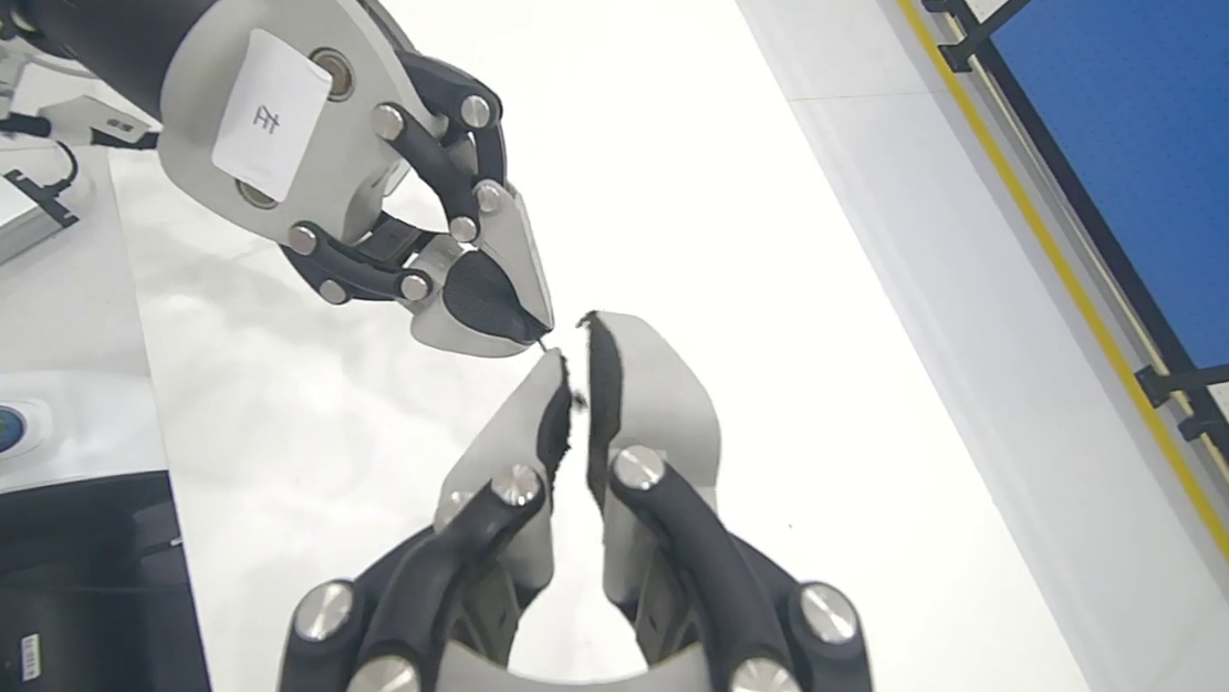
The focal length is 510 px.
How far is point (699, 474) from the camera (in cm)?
9.8
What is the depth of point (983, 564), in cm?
42.1
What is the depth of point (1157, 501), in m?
1.51
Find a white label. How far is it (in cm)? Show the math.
Position in the image: (281, 93)
Opposite edges: (241, 181), (296, 50)
Size in the image = sqrt((296 - 241)^2 + (181 - 50)^2) = 142 px
Real size ≈ 3.7 cm
Distance from the camera = focal length * real size / size in the image = 510 * 3.7 / 142 = 13.3 cm
